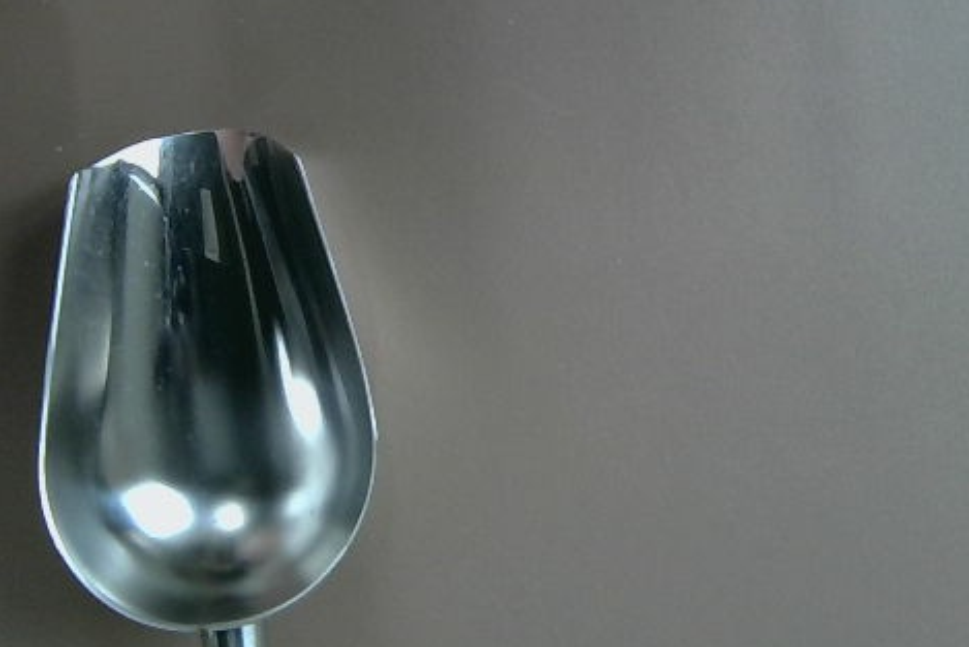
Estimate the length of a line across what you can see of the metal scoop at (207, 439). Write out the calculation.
Real size ~ 15.3 cm
Endpoints: (194, 629), (230, 130)
Size in the image = sqrt((230 - 194)**2 + (629 - 130)**2) = 500 px
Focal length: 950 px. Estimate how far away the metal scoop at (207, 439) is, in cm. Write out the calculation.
Distance = focal length * real size / size in the image = 950 * 15.3 / 500 = 29.1 cm
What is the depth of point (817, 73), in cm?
31.7
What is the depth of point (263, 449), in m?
0.29
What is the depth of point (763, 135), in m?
0.32
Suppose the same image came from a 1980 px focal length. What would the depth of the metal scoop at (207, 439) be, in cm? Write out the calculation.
Distance = focal length * real size / size in the image = 1980 * 15.3 / 500 = 60.6 cm
